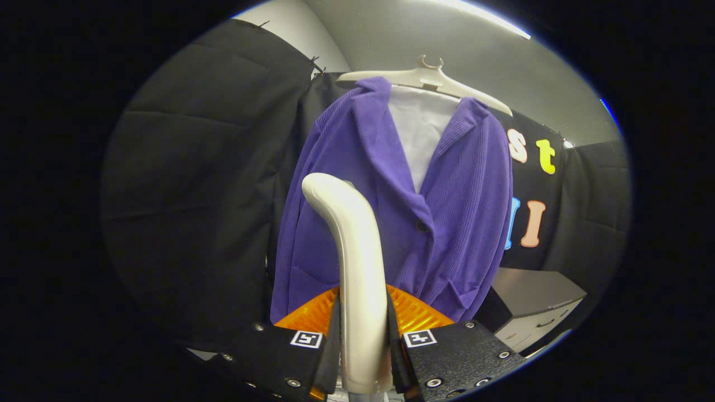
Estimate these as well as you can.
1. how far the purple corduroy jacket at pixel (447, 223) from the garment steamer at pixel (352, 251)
16.5 cm.
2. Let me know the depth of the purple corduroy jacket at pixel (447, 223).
22.8 cm.
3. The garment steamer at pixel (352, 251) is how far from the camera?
11.3 cm.
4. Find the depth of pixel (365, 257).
11.2 cm.
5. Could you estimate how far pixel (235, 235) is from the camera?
60.5 cm.
